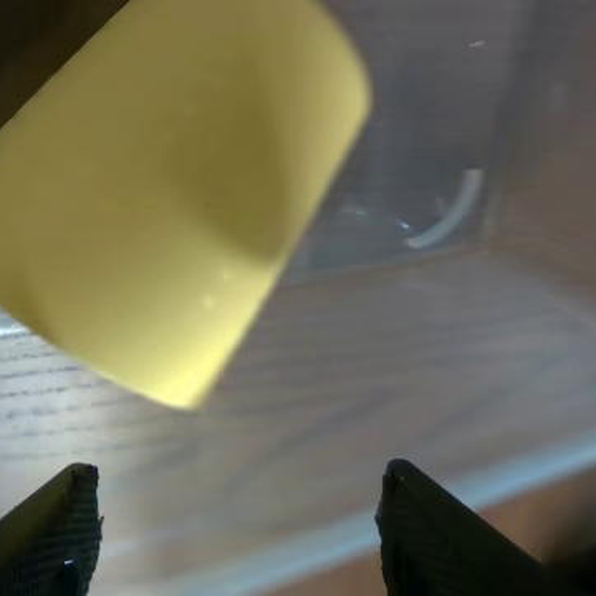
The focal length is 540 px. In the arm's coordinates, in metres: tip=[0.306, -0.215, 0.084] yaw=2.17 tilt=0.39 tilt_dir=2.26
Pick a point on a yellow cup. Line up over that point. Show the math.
Yellow cup: at (121, 216)
Going straight down, the gripper lands at: (115, 290)
Gap right in the image ≈ -0.011 m
Gap up in the image ≈ 0.045 m
Image right, in the arm's axes = (cos(yaw), sin(yaw)) = (cos(2.17), sin(2.17)) = (-0.564, 0.826)
Image up, in the arm's axes = (-sin(yaw), cos(yaw)) = (-0.826, -0.564)
Move = gap right × image right + gap up × image up = -0.011 × (-0.564, 0.826) + 0.045 × (-0.826, -0.564) = (-0.031, -0.034) m
Target = tip + move = (0.306, -0.215) + (-0.031, -0.034) = (0.275, -0.249) m
Distance to move = √((-0.031)² + (-0.034)²) = 0.046 m
Lined up before the move (within 0.02 m)? 0.046 ≥ 0.02, so no
